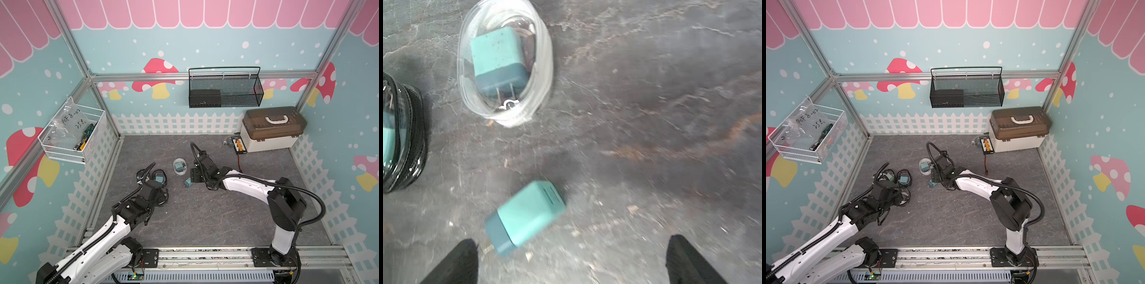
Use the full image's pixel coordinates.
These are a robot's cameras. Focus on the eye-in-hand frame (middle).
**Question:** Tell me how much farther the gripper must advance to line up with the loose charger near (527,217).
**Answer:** 56 millimetres

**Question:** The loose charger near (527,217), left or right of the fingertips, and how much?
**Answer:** 28 millimetres left

